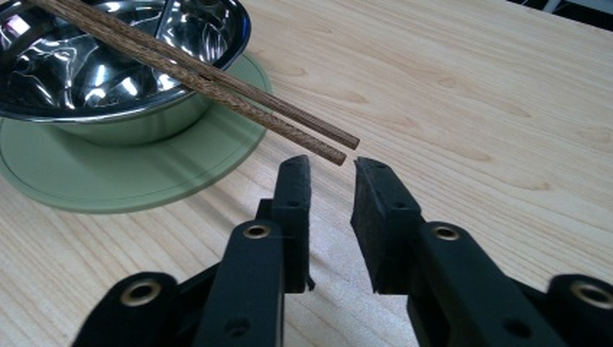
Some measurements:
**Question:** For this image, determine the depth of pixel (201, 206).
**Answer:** Its depth is about 15.6 cm.

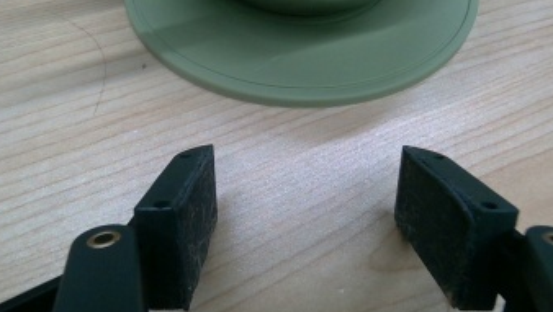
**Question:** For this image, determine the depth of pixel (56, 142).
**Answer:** Its depth is about 12.0 cm.

